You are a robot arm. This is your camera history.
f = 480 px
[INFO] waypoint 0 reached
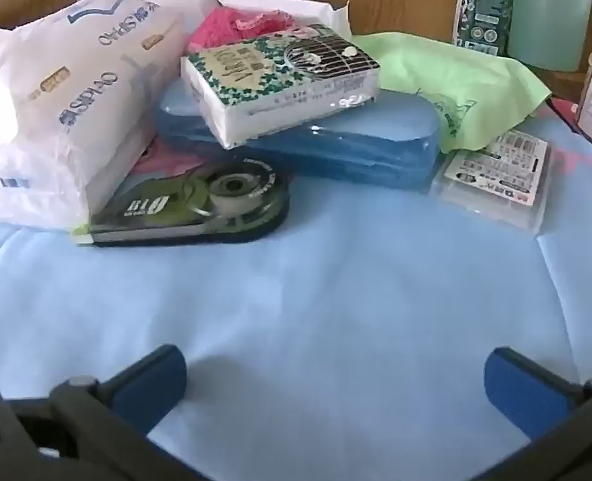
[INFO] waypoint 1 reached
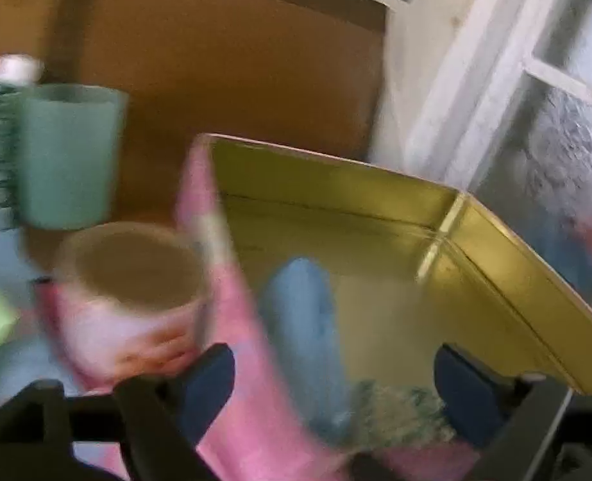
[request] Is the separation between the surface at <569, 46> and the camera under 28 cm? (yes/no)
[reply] No
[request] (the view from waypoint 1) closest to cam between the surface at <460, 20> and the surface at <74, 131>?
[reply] The surface at <74, 131>, it seems.
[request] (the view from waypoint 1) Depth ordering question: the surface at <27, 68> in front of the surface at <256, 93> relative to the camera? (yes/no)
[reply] Yes
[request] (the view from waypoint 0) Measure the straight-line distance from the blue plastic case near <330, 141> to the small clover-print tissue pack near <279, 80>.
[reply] Somewhere around 3.8 cm.
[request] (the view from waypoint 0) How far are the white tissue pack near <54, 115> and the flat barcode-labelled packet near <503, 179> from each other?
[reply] Close to 21.3 cm.
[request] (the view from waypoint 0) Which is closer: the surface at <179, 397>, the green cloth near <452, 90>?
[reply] The surface at <179, 397>, it seems.
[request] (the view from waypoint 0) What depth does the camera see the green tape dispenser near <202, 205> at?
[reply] I'd say 20.4 cm.
